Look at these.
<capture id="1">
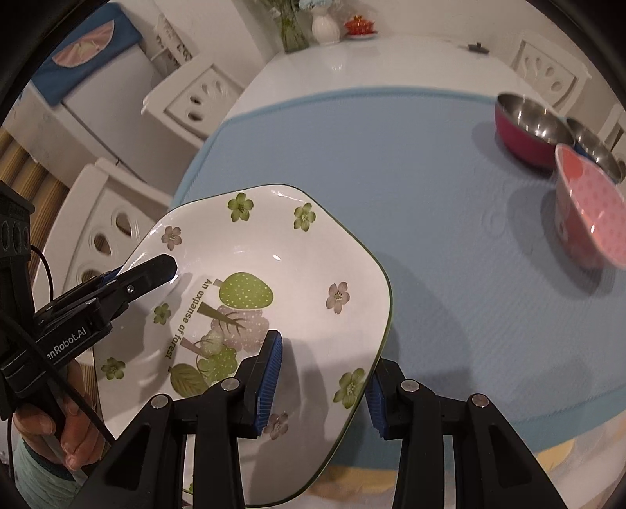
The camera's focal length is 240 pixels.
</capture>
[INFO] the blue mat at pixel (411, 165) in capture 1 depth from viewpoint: 0.232 m.
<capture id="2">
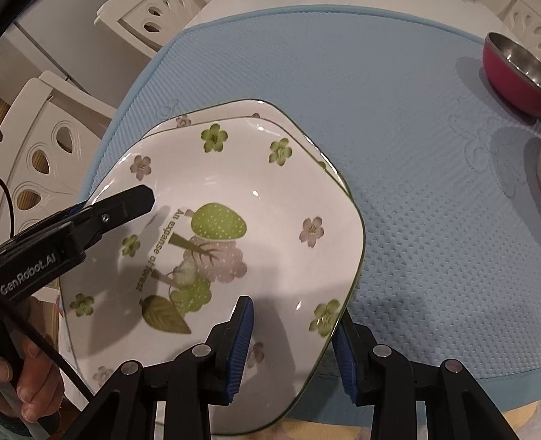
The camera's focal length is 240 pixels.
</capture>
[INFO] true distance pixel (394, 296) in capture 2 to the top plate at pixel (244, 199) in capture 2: 0.113 m.
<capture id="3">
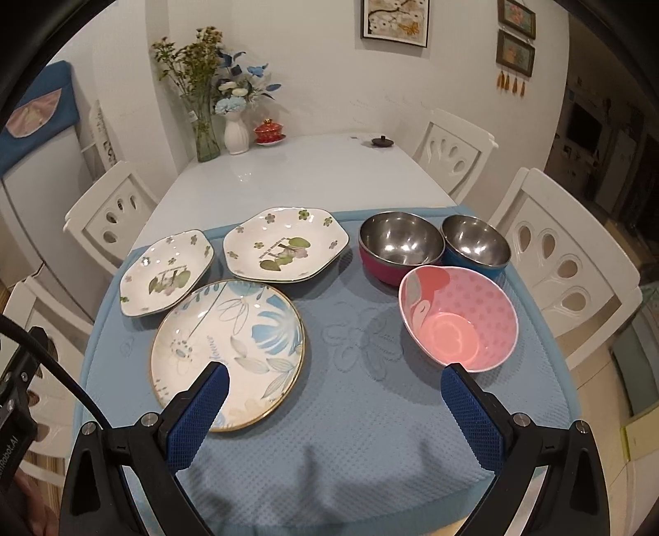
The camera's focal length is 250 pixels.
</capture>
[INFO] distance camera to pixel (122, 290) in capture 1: 0.112 m.
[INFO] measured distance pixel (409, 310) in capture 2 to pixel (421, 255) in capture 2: 0.038 m.
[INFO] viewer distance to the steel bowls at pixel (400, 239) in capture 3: 0.358 m.
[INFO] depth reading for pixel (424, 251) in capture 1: 0.196 m.
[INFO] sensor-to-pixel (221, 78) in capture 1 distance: 0.504 m.
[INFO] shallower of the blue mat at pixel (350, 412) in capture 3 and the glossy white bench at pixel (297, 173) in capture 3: The blue mat.
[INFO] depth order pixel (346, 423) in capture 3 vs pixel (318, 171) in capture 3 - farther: Pixel (318, 171) in capture 3.
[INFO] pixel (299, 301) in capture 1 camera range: 0.136 m.
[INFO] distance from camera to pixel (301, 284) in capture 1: 0.138 m.
